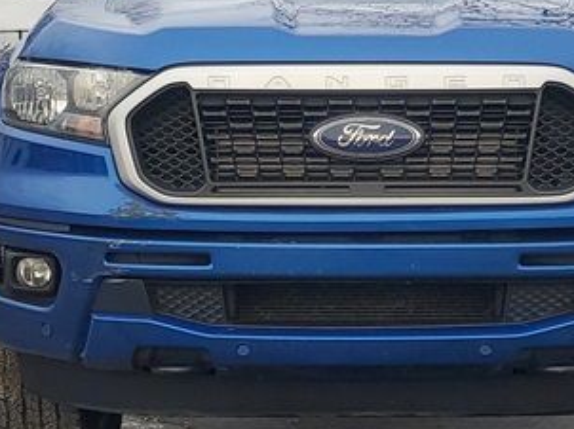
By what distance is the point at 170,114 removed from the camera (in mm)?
3387

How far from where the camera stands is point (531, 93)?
3.33m

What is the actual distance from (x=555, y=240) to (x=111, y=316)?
3.22ft

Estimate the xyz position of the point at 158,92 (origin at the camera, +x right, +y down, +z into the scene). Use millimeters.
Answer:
(-281, -269, 3362)

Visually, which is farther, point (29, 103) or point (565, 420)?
point (565, 420)

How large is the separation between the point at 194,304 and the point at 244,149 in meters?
0.36

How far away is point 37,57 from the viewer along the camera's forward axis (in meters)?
3.61

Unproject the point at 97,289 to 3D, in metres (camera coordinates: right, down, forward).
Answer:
(-0.41, 0.16, 3.38)

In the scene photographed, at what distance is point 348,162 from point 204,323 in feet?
1.54

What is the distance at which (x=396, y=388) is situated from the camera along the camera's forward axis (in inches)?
135

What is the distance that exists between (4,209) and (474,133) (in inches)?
42.2

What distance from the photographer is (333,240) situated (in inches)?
129

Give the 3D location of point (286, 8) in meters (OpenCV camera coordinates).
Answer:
(0.00, -0.49, 3.65)

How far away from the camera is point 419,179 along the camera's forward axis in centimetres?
332

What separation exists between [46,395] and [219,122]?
802 millimetres

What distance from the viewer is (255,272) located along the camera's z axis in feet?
10.7

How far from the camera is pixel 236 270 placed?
3280 millimetres

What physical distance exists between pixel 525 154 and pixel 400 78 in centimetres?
32

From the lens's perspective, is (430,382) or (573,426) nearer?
(430,382)

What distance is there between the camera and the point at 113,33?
353 cm

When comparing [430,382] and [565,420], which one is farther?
[565,420]
